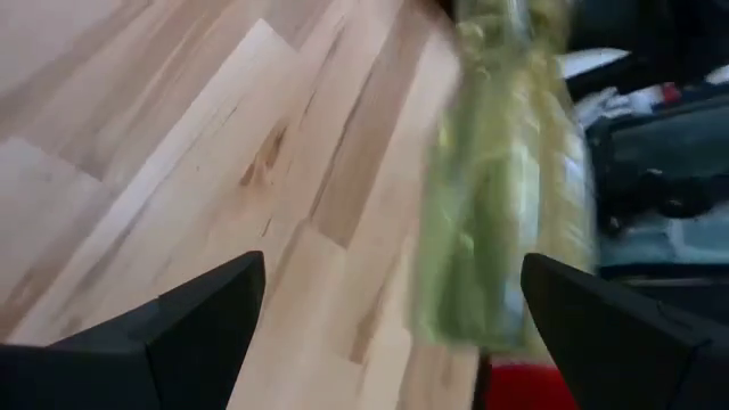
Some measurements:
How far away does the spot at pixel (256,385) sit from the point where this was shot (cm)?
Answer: around 19.8 cm
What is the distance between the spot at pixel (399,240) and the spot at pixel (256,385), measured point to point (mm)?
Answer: around 147 mm
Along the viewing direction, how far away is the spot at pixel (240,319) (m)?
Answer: around 0.089 m
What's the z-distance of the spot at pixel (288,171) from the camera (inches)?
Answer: around 9.2 in
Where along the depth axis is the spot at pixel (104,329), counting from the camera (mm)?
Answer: around 60 mm
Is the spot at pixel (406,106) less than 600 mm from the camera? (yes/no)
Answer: yes
